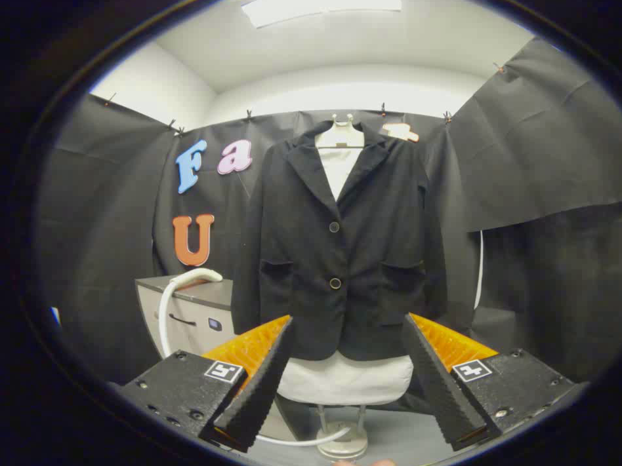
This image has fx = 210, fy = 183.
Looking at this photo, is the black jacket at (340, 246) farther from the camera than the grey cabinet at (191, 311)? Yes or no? no
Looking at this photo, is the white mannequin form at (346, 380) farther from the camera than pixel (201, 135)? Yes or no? no
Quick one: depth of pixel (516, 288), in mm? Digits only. 475
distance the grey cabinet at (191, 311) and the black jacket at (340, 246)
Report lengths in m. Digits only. 0.457
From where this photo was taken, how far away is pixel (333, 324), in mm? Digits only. 364
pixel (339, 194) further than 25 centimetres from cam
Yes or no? yes
